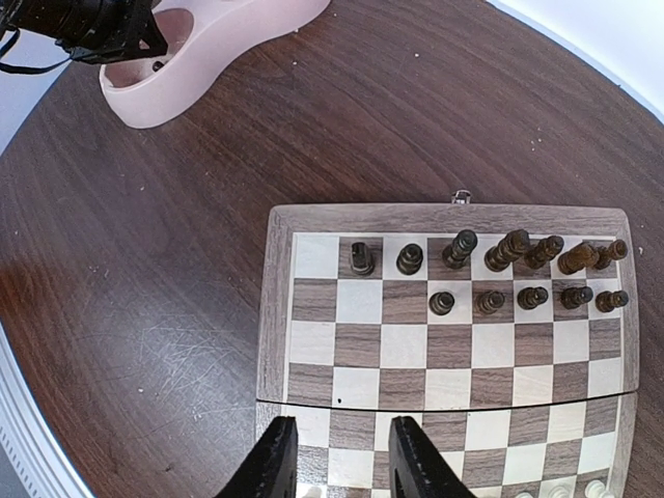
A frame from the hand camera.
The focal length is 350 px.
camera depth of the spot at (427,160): 28 centimeters
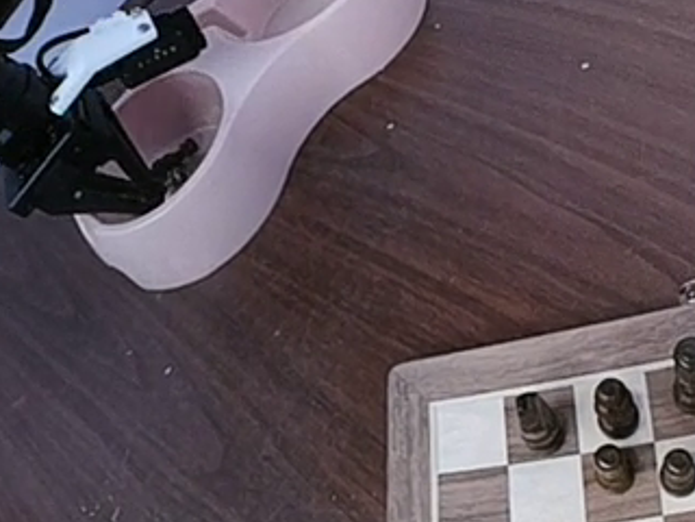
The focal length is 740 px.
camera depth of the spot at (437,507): 29 centimeters
